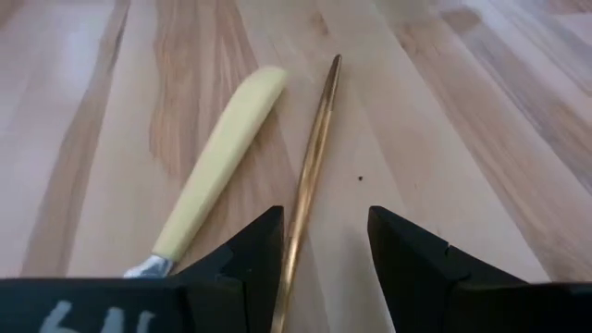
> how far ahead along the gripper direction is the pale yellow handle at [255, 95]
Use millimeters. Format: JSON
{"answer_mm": 50}
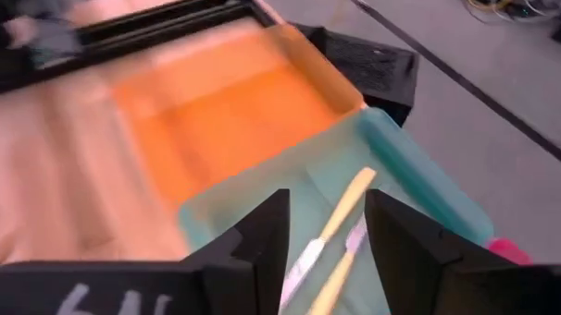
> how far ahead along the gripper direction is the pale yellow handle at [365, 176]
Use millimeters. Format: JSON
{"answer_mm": 240}
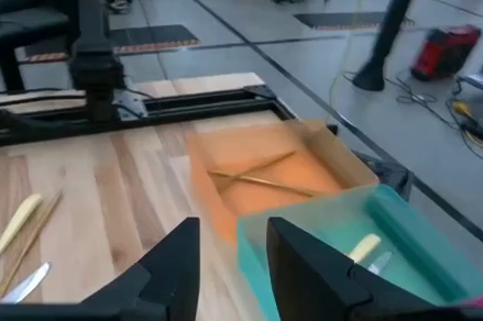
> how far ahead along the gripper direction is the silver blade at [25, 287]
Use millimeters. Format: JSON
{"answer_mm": 260}
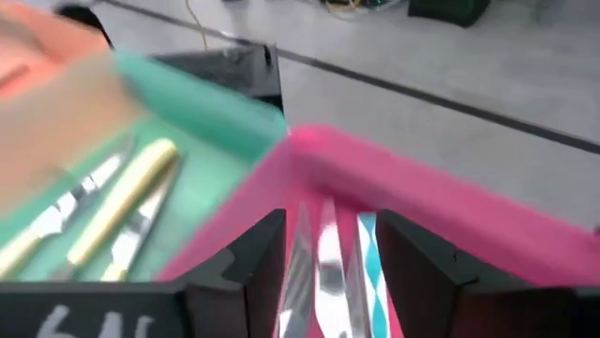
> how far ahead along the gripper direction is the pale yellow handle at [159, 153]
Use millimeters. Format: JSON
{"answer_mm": 148}
